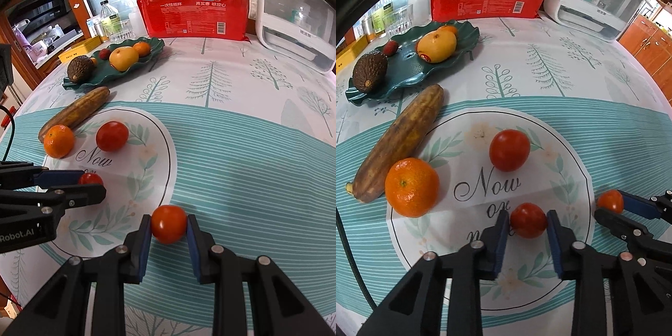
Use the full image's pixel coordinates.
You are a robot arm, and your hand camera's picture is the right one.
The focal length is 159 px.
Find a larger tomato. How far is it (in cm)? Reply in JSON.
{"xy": [509, 150], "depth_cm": 12.1}
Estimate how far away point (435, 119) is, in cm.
13.0
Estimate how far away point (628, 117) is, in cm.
21.5
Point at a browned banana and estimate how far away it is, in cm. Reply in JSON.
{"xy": [401, 142], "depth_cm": 9.8}
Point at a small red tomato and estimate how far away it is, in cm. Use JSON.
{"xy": [529, 220], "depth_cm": 11.1}
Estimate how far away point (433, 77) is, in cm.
15.5
